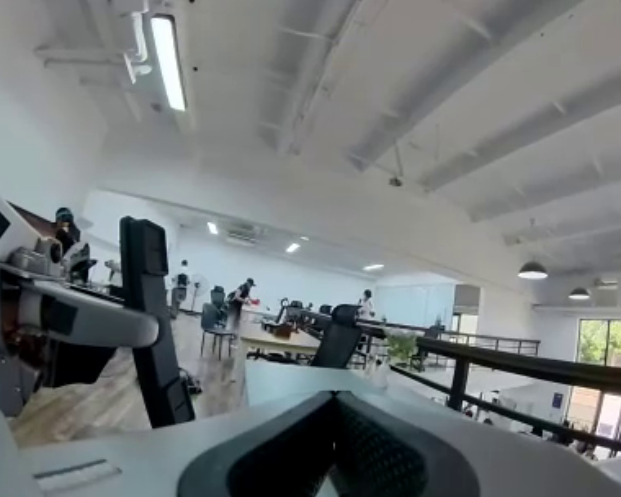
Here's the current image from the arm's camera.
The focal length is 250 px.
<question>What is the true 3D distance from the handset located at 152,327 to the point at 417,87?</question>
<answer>11.5 ft</answer>
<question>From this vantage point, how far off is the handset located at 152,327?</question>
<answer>0.5 ft</answer>
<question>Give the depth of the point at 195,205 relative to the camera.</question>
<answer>12.4 ft</answer>
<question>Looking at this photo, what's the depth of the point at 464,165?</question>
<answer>12.1 ft</answer>
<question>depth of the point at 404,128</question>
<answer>10.4 ft</answer>
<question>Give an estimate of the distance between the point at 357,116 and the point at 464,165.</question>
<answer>6.8 ft</answer>
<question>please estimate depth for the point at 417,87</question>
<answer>8.5 ft</answer>
